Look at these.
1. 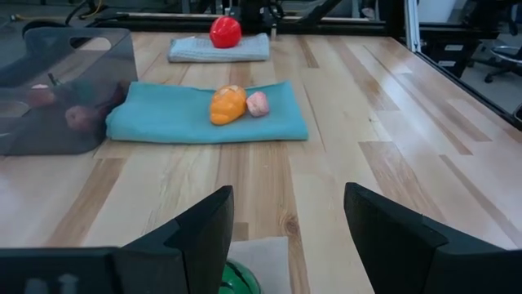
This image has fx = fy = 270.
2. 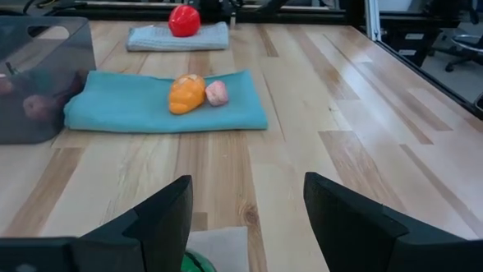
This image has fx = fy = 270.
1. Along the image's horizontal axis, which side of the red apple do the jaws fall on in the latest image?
Right.
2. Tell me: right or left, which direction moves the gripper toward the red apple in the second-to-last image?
Left.
